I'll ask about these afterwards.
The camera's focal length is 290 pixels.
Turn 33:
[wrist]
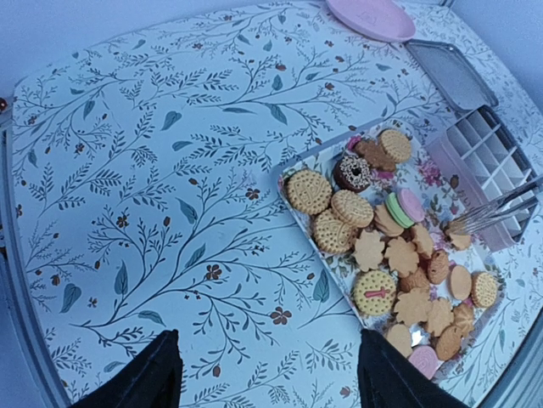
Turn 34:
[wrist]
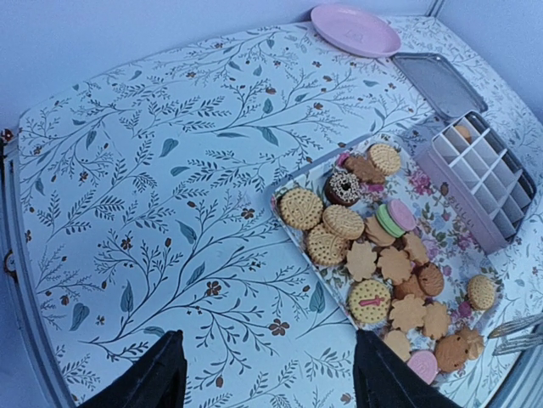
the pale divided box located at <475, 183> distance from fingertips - 37 centimeters
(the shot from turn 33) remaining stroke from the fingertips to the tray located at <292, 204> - 20 centimeters
